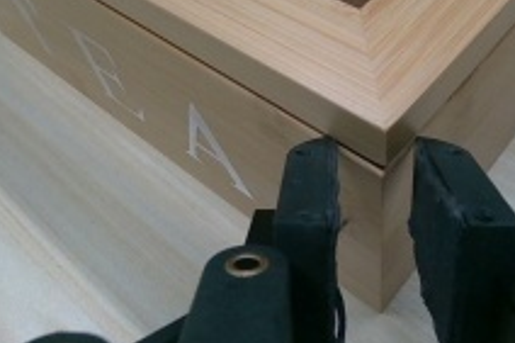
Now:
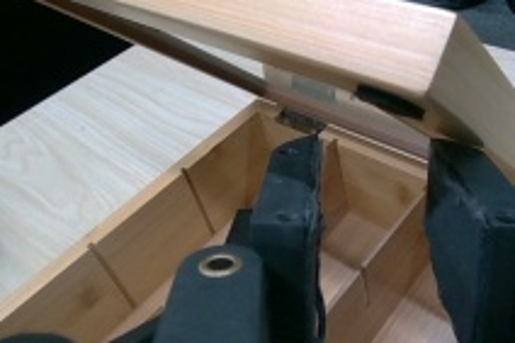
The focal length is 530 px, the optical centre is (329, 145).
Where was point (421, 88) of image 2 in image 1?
moved
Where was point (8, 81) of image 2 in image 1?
out of view
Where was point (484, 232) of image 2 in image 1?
on the gripper
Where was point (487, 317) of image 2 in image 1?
on the gripper
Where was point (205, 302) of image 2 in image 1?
on the gripper
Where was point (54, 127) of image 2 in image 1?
out of view
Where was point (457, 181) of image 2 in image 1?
on the gripper
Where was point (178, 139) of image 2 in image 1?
out of view
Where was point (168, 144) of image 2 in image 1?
out of view
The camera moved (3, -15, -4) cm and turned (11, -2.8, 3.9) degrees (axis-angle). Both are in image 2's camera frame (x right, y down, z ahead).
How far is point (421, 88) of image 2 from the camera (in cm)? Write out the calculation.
Match in image 1: it moved, so can't triangulate
Depth ≈ 6.9 cm
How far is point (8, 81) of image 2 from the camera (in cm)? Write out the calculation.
Match in image 1: out of view, so can't triangulate
Depth ≈ 103.5 cm
